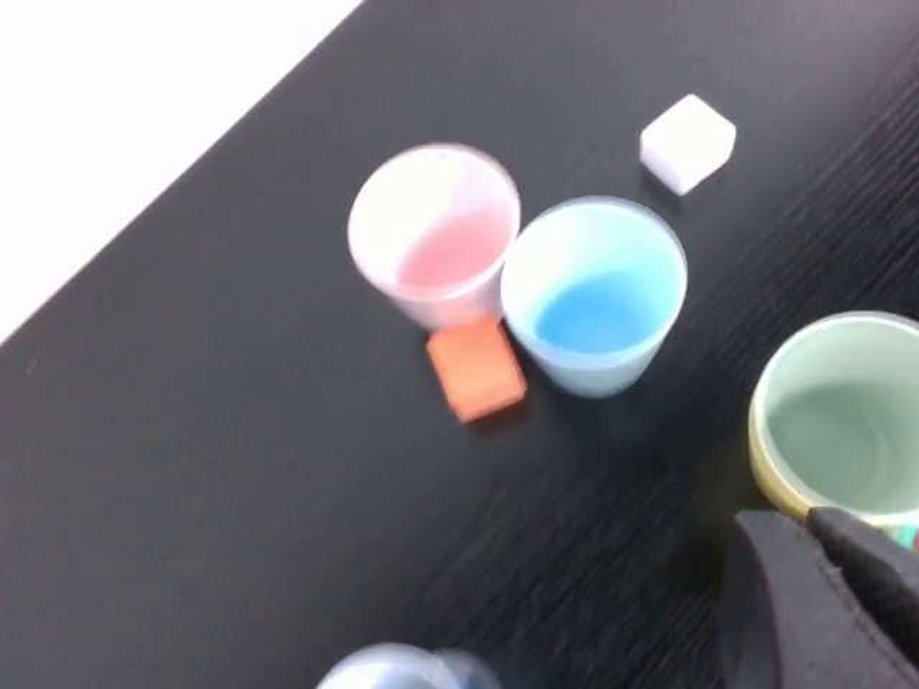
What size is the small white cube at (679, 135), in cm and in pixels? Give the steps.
Physical span ≈ 4.2 cm
Edges: (660, 116), (714, 170)
Apparent span = sqrt((714 - 660)^2 + (170 - 116)^2) = 76 px
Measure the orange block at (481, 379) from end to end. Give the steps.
Physical span ≈ 4.9 cm
Edges: (460, 325), (494, 412)
Apparent span = sqrt((494 - 460)^2 + (412 - 325)^2) = 93 px
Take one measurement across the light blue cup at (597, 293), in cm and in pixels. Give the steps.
Physical span ≈ 7.8 cm
Edges: (517, 240), (664, 338)
Apparent span = sqrt((664 - 517)^2 + (338 - 240)^2) = 177 px
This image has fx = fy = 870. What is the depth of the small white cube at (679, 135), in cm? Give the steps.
Depth = focal length * physical span / apparent span = 870 * 4.2 / 76 = 48.1 cm
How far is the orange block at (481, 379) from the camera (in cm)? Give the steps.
Depth = focal length * physical span / apparent span = 870 * 4.9 / 93 = 45.8 cm
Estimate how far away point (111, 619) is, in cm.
45.5
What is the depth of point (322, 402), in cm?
48.1
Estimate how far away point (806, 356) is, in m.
0.362
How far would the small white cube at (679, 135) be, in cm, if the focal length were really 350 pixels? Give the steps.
Depth = focal length * physical span / apparent span = 350 * 4.2 / 76 = 19.3 cm
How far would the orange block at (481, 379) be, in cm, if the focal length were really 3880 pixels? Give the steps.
Depth = focal length * physical span / apparent span = 3880 * 4.9 / 93 = 204.4 cm
